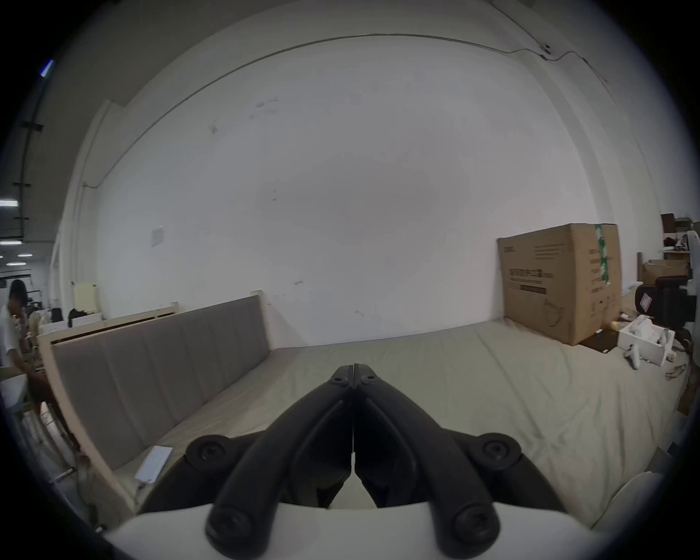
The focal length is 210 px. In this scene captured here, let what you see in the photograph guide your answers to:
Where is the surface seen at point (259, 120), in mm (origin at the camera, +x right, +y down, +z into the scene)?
(-693, -1229, 1170)

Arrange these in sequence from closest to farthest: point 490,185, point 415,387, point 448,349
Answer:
point 415,387 < point 448,349 < point 490,185

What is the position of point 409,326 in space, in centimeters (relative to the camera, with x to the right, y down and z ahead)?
(34.3, 26.1, 115.0)

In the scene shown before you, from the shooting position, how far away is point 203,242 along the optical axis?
4.131 ft

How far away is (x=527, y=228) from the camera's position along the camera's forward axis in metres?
1.028

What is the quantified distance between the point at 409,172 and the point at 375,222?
14.97 inches

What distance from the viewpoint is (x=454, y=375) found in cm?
62.0

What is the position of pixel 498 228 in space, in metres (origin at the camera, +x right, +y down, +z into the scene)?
(0.932, -0.333, 1.058)

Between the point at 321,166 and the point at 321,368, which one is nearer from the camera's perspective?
the point at 321,368

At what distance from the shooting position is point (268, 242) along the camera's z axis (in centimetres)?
120.8

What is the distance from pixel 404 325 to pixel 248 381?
868mm

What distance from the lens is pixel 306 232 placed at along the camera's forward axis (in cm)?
118.0

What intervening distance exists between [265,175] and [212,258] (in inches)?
27.03

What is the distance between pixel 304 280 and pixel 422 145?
3.682 feet

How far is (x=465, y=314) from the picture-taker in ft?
3.652

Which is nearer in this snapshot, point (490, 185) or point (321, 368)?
point (321, 368)

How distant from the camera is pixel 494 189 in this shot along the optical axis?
40.99 inches

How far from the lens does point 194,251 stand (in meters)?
1.272

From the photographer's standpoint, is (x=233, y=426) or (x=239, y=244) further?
(x=239, y=244)

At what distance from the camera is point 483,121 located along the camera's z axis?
3.284 feet

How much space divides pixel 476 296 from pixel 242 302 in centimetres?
133.5

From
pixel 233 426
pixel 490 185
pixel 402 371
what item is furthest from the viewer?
pixel 490 185

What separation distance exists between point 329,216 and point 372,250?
32.0 cm
